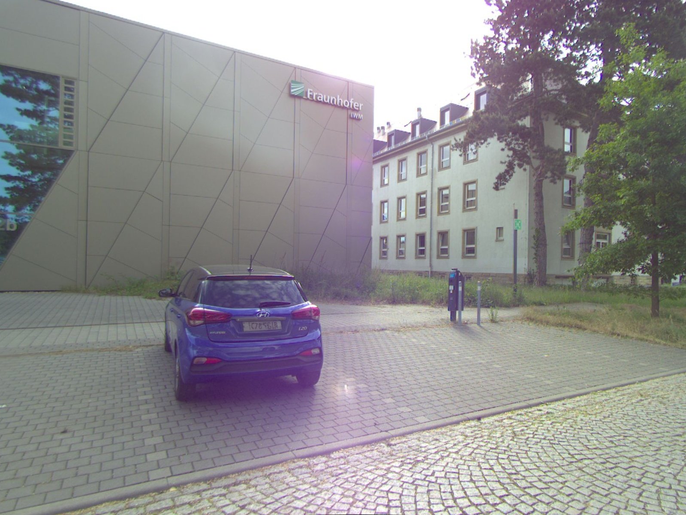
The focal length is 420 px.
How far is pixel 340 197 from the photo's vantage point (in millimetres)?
20584

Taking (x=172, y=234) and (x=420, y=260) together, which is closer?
(x=172, y=234)

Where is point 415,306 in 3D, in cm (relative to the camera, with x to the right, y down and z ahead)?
(238, 153, 1363)

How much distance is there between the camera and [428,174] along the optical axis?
35627mm

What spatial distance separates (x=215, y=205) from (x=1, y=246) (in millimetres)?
7137

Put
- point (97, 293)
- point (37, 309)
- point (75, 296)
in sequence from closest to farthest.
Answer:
point (37, 309) → point (75, 296) → point (97, 293)

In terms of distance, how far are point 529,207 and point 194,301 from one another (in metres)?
26.5

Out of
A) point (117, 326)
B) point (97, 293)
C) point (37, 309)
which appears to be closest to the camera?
point (117, 326)

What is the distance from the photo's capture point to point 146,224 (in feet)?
54.8

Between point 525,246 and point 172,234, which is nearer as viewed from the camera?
point 172,234

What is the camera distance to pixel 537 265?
2318cm

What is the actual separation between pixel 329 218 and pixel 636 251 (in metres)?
12.8

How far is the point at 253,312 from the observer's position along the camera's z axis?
15.6 feet

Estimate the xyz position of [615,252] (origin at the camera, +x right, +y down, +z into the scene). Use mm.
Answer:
(7325, -119, 11027)

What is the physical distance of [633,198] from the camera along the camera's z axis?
39.1ft

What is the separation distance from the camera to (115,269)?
16182mm

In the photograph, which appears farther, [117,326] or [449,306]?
[449,306]

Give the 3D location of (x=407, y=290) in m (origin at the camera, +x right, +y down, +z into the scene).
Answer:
(2.41, 1.20, 15.67)

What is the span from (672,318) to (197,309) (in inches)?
466

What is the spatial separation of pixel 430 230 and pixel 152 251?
2383 cm

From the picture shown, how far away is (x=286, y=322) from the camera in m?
4.91

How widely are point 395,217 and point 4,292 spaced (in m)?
30.8

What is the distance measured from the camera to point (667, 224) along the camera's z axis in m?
10.7
